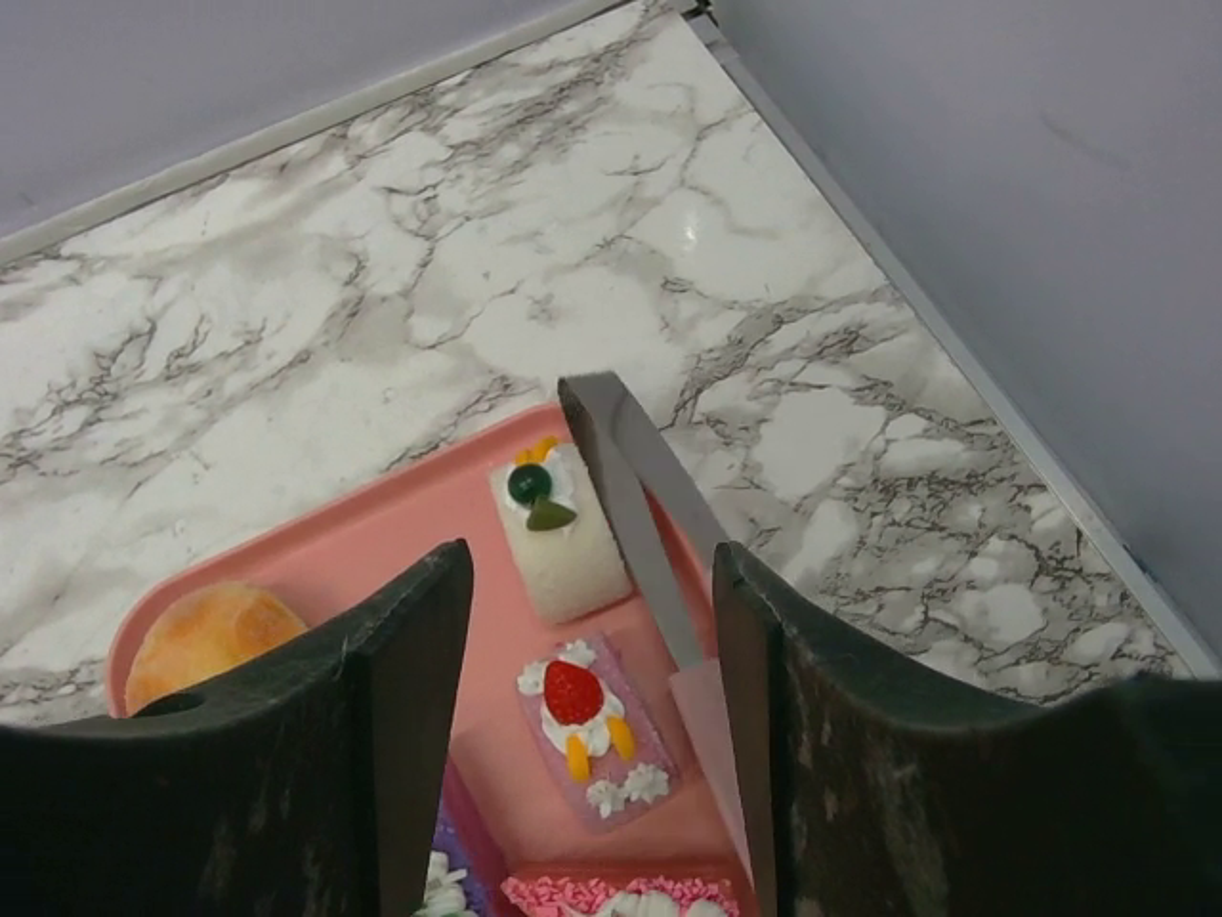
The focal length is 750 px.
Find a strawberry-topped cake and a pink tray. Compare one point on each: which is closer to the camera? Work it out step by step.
Strawberry-topped cake: at (613, 768), depth: about 22.2 cm
Pink tray: at (329, 558), depth: about 30.1 cm
Compare the depths: 22.2 < 30.1
Closer: strawberry-topped cake
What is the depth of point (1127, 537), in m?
0.294
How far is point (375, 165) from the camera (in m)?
0.382
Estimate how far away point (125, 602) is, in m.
0.304
